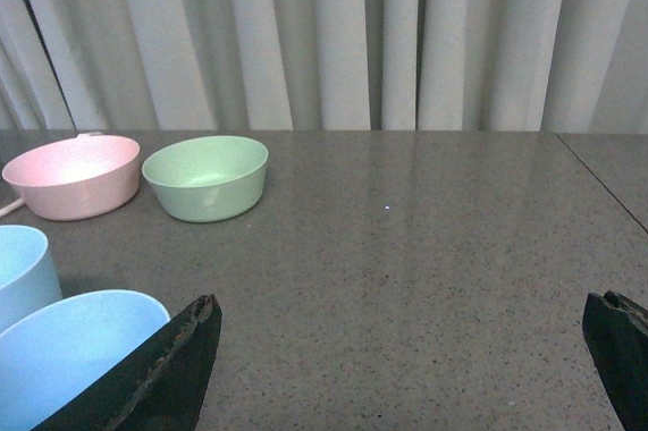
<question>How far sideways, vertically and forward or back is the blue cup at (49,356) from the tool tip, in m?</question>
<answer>Left 0.147 m, down 0.094 m, forward 0.066 m.</answer>
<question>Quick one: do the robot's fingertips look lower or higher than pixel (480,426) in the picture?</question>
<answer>Higher.</answer>
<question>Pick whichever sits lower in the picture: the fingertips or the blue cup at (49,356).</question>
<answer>The blue cup at (49,356).</answer>
